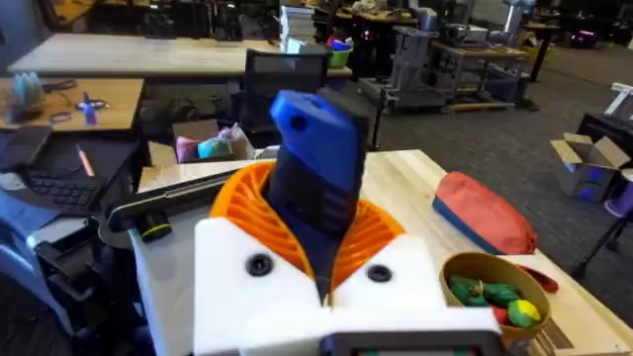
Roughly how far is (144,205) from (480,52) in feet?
14.445

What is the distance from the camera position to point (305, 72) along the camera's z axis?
72.95 inches

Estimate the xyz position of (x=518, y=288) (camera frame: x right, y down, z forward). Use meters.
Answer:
(0.289, 0.169, 0.528)

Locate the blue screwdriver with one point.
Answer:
(316, 168)

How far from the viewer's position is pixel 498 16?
4.680m

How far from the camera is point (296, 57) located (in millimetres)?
1797

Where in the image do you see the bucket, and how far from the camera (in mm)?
(465, 261), 548 mm

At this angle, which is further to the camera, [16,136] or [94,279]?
[16,136]

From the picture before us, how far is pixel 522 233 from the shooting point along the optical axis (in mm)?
647

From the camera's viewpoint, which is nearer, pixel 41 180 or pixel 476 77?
pixel 41 180

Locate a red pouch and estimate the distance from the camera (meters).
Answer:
[485,212], 0.712 meters

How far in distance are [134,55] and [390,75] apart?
3.188 m

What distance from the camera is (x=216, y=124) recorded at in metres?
1.229

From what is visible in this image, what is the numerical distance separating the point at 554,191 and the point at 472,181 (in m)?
2.608

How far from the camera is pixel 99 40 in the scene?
246.4 cm

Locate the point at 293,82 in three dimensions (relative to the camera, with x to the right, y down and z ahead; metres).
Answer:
(-0.141, -0.460, 1.845)

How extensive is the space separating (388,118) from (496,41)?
1.765 metres

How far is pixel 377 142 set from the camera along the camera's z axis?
10.990ft

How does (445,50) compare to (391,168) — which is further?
(445,50)

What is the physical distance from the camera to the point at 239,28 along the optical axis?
9.360ft
